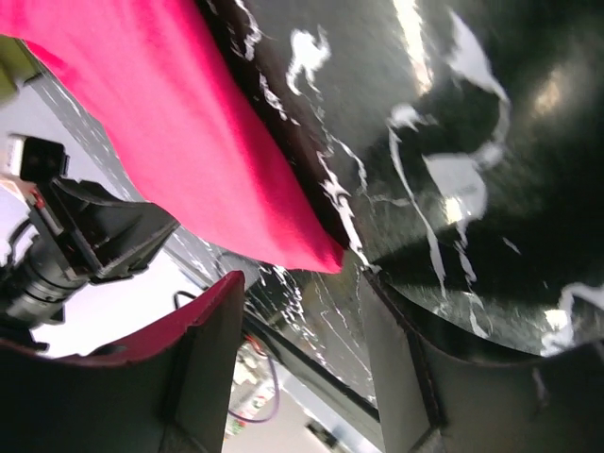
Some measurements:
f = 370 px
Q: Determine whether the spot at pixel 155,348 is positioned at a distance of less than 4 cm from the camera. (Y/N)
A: N
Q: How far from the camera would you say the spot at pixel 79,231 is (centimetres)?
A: 31.1 cm
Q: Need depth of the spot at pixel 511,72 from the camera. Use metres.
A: 0.060 m
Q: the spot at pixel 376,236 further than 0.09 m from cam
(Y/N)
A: Y
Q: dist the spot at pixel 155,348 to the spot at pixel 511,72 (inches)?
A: 3.2 in
